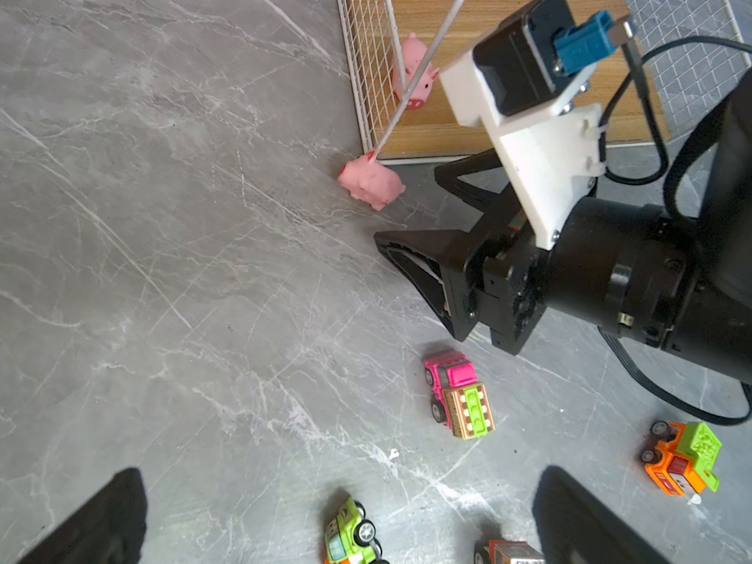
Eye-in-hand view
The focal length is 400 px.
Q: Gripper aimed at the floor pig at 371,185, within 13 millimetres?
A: No
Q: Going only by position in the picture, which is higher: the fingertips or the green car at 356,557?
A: The fingertips
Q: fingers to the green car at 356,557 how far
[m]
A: 0.176 metres
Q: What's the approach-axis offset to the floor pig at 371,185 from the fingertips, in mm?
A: 215 millimetres
